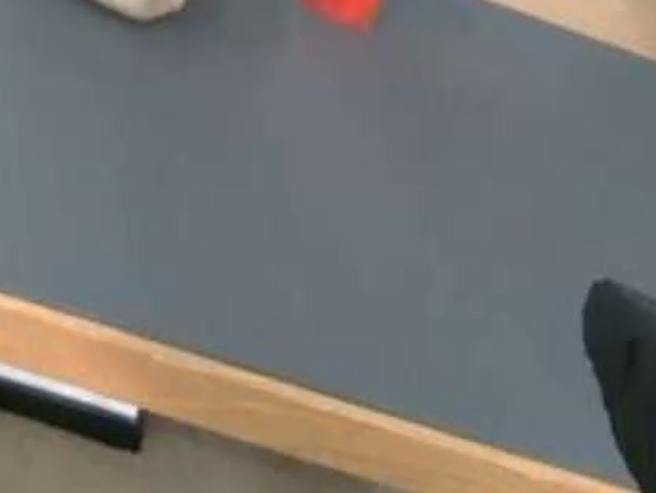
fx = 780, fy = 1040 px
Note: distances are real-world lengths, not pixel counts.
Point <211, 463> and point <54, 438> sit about 253mm from each other.
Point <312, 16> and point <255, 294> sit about 223mm from each other.
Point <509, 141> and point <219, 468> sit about 882mm from each other.
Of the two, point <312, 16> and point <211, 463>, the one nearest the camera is point <312, 16>.
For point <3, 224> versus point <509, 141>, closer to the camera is point <3, 224>.
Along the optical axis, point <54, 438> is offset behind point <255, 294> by 860mm.
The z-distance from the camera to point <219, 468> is 1236mm.
